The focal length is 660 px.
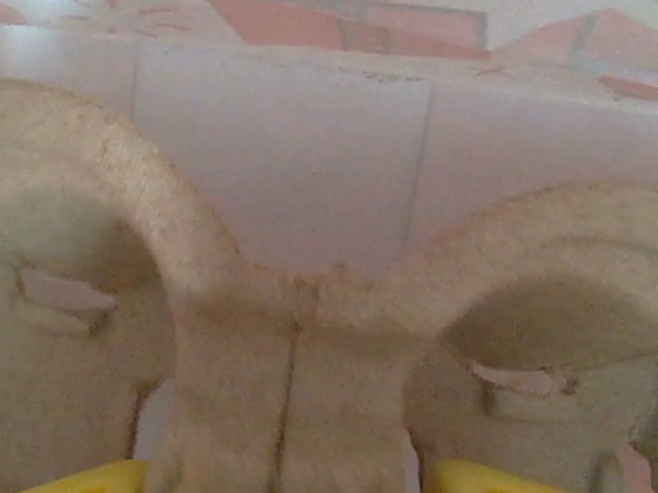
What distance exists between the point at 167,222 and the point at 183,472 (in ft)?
0.089

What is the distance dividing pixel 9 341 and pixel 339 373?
68 mm

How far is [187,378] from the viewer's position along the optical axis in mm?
72

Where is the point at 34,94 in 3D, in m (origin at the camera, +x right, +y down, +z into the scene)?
(-0.034, -0.018, 0.075)

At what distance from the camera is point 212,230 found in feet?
0.234

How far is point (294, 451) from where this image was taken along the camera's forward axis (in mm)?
70

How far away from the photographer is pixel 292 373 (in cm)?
7.2

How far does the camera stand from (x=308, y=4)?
0.155 metres

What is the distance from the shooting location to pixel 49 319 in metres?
0.110

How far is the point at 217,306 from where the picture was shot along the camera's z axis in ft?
0.231

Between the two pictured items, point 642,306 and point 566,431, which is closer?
point 642,306

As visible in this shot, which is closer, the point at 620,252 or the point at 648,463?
the point at 620,252

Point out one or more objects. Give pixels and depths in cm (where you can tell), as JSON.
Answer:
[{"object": "pulp cup carrier", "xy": [292, 346], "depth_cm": 7.2}, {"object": "bag", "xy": [292, 145]}]

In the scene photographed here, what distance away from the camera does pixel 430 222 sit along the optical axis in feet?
0.541

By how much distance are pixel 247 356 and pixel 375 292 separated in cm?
1.6

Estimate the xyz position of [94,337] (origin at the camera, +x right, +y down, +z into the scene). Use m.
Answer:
(-0.040, 0.016, 0.111)

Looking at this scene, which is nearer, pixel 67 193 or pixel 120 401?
pixel 67 193

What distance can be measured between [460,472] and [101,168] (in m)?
0.058
